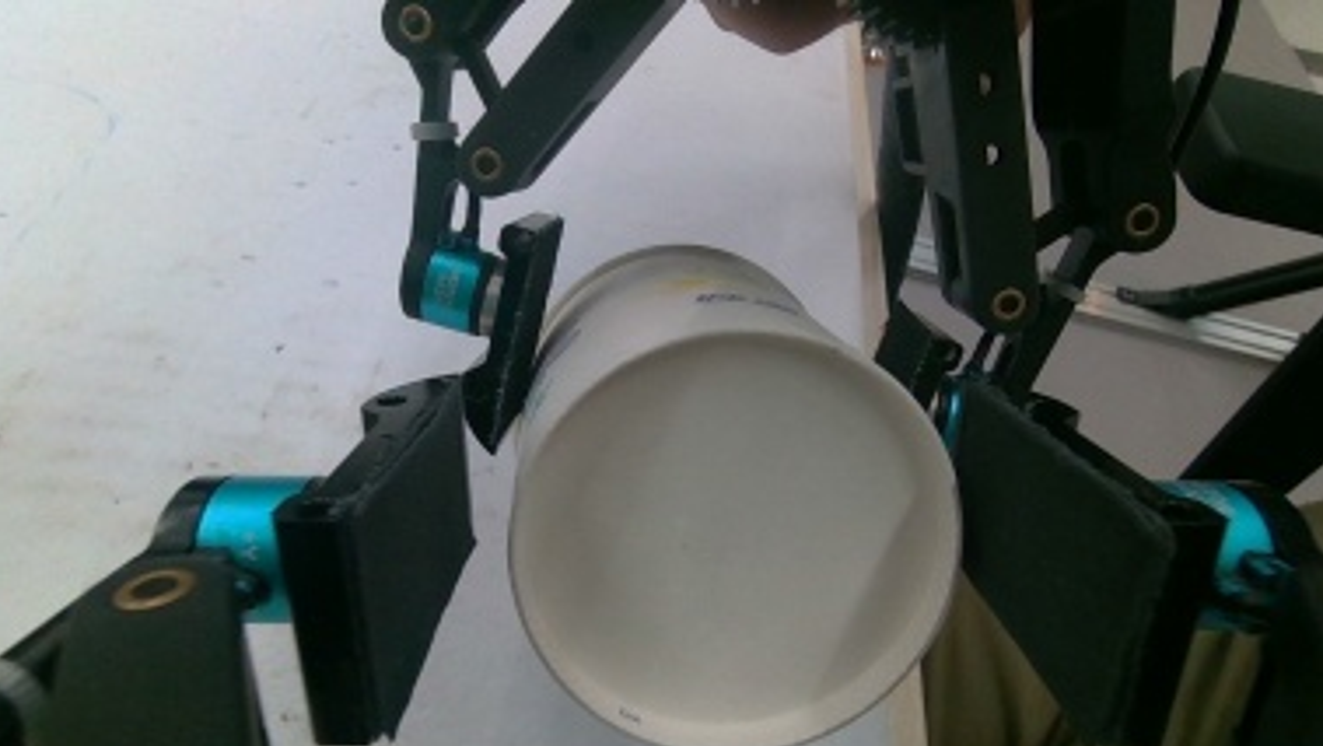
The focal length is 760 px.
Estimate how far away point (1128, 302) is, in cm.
113.6
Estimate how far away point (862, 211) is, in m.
0.329
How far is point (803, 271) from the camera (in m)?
0.302
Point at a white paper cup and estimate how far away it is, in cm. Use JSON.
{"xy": [736, 513], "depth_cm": 8.3}
